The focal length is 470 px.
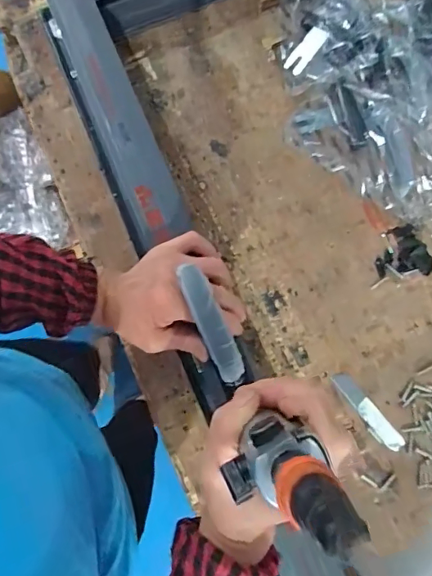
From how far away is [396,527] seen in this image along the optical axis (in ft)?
1.691

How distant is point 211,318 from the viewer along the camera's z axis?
41.5cm

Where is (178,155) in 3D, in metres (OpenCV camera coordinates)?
(-0.046, -0.166, 0.571)

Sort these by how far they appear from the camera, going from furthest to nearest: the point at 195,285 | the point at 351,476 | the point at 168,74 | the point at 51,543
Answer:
1. the point at 168,74
2. the point at 351,476
3. the point at 195,285
4. the point at 51,543

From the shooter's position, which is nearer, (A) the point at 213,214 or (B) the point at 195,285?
(B) the point at 195,285

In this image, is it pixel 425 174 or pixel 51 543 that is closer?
pixel 51 543

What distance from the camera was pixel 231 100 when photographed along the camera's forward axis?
0.575m

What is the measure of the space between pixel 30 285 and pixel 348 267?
34.7cm

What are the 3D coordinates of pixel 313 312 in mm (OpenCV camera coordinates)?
(114, 29, 546)

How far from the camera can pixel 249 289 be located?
553mm

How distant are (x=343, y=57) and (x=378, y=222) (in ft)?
0.652

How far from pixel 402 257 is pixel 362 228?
57 mm

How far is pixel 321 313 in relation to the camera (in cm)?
54.4

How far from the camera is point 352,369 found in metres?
0.537

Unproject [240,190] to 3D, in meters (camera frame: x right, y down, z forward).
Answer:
(0.030, -0.120, 0.564)

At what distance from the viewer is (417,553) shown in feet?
1.680

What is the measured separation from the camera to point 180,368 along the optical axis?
1.761ft

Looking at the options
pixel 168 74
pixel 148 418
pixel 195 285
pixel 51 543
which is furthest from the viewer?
pixel 148 418

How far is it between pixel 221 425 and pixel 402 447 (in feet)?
1.040

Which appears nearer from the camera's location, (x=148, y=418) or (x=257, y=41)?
(x=257, y=41)

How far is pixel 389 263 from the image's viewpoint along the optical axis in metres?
0.548

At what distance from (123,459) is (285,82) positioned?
0.811m

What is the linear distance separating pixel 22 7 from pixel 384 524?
763 millimetres
